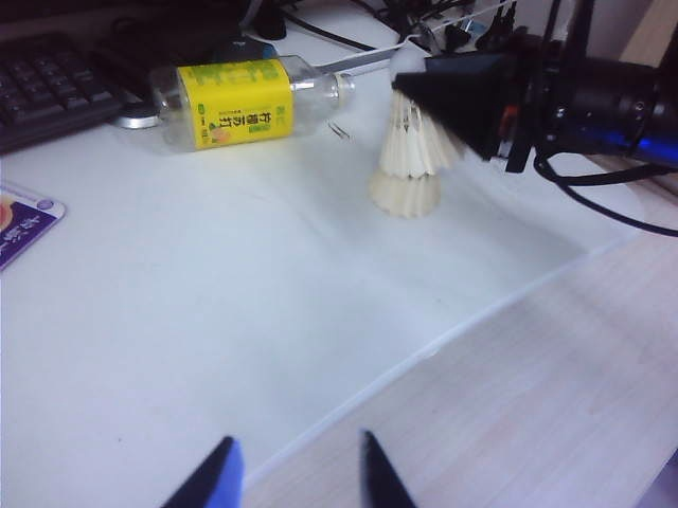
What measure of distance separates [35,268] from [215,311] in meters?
0.12

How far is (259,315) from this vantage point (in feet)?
1.03

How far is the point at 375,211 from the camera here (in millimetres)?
394

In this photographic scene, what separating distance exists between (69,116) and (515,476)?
0.42 m

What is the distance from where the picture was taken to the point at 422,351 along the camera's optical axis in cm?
31.5

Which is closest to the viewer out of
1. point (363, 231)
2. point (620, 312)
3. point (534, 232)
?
point (363, 231)

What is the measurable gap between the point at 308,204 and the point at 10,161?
231 millimetres

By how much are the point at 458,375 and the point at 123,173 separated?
307 mm

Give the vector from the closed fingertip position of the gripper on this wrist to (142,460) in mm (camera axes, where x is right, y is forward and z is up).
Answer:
(-97, 154, -68)

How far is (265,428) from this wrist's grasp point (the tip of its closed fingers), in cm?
18.7

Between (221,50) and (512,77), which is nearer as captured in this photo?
(512,77)

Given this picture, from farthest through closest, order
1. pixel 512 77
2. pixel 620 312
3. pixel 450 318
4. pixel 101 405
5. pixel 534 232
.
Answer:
pixel 620 312
pixel 534 232
pixel 450 318
pixel 512 77
pixel 101 405

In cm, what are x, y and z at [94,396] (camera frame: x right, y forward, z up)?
(-14.0, 26.7, -7.8)

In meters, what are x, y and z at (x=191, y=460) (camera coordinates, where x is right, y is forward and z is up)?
(-0.082, 0.253, -0.108)

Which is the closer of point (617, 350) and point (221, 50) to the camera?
point (617, 350)

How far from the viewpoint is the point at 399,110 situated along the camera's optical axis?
0.35 meters

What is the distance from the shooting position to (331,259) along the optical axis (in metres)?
0.35

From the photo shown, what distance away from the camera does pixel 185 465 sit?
251mm

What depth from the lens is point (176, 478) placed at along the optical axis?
0.25 m

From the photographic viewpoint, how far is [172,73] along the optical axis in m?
0.38

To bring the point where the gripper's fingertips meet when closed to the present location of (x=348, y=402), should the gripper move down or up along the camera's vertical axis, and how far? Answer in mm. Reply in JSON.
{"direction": "down", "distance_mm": 50}

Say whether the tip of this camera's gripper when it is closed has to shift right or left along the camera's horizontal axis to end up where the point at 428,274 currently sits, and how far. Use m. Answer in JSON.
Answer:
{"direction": "right", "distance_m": 0.069}

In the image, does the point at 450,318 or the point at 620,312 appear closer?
the point at 450,318

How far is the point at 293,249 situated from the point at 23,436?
0.19m

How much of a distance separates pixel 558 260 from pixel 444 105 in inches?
6.33

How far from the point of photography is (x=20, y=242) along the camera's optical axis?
0.32 m

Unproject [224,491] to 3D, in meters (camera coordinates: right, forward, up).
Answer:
(-0.021, 0.084, -0.041)
